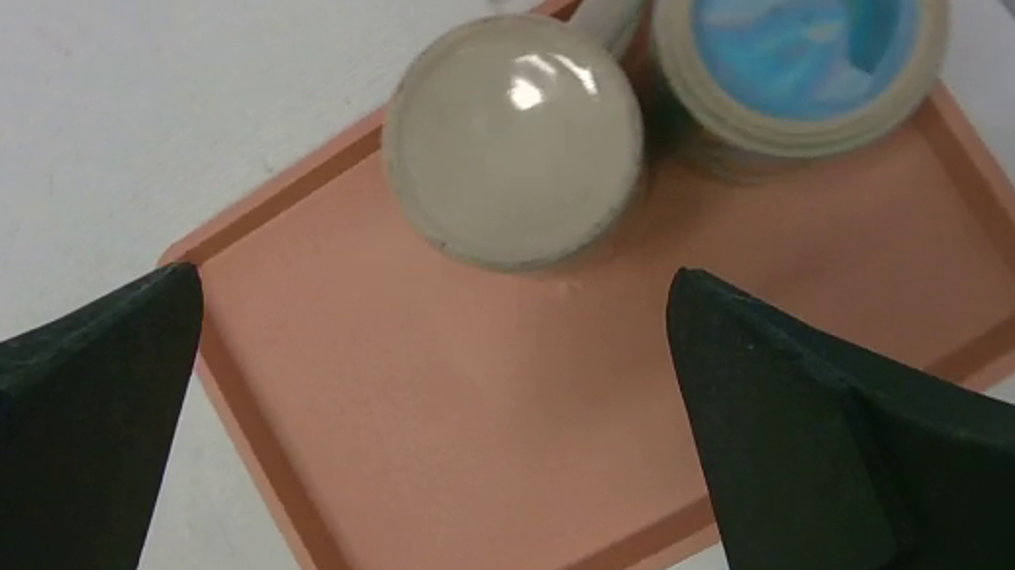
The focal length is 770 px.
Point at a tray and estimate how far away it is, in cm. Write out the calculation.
Pixel: (473, 463)
Endpoints: (258, 484), (955, 104)
Span in pixels = √((955 - 258)² + (484 - 104)²) = 794 px
Real span ≈ 33.5 cm
Depth = focal length × real span / span in pixels = 770 × 33.5 / 794 = 32.5 cm
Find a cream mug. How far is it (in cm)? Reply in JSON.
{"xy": [512, 138], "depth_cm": 21.9}
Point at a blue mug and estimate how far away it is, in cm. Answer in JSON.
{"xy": [800, 12], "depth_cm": 22.8}
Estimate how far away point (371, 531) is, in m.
0.359
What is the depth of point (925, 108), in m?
0.310
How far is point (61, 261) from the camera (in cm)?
42.1
